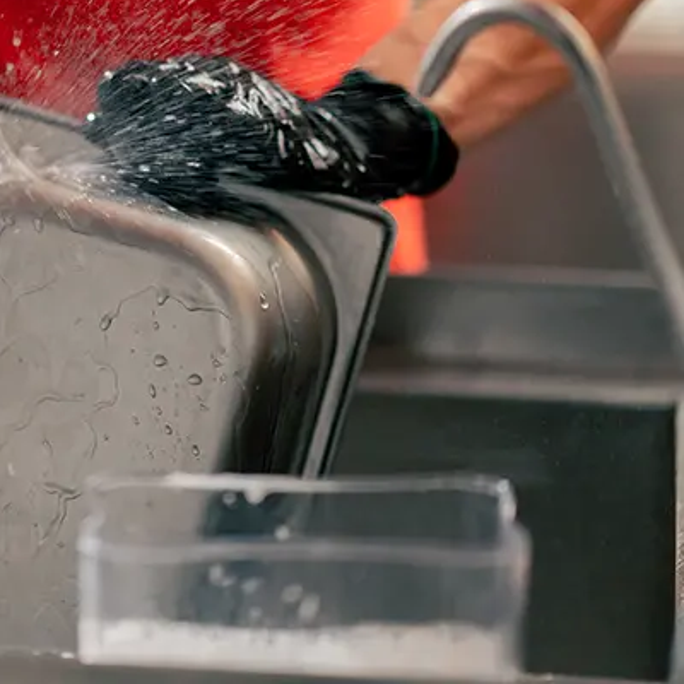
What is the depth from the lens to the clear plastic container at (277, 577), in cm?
159.2
